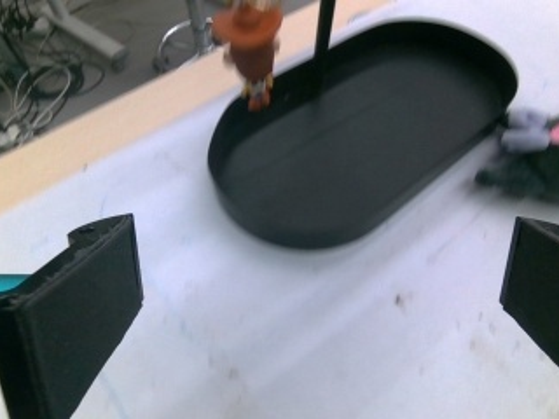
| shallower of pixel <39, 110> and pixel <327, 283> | pixel <327, 283> |
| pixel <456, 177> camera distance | 12.0 inches |
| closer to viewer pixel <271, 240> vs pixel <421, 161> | pixel <271, 240> |
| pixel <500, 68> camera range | 13.8 inches |
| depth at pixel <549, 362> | 8.9 inches |
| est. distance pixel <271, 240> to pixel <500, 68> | 10.9 inches |
